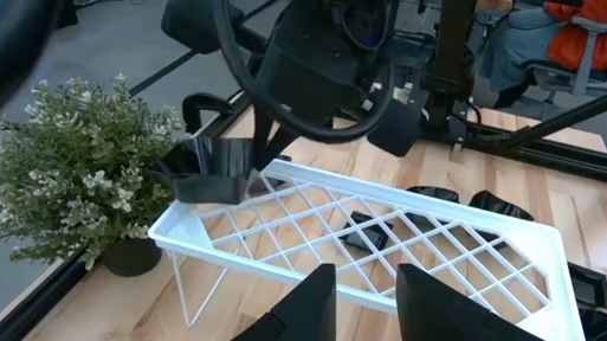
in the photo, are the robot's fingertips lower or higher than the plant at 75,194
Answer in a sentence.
In the photo, the robot's fingertips appear lower than the plant at 75,194.
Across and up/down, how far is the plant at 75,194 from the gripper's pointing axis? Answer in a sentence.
It's 23.8 cm to the left and 4.0 cm down in the gripper's frame.
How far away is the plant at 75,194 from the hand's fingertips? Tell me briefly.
The plant at 75,194 sits 32.8 cm from the gripper's fingertips.
